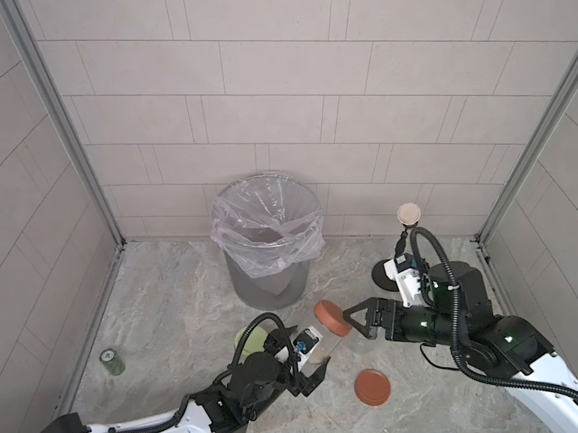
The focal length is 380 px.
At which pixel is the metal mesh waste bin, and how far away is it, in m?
(246, 287), 1.073 m
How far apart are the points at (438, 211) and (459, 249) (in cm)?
13.7
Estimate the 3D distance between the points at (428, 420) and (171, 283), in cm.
75.9
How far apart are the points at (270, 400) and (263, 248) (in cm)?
32.3
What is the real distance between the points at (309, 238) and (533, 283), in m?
0.643
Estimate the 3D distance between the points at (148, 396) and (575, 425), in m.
0.801
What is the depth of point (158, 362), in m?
0.950
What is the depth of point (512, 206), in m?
1.127
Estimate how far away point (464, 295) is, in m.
0.515
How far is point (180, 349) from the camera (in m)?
0.975
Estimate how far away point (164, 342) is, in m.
0.988
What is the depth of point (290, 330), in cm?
75.3
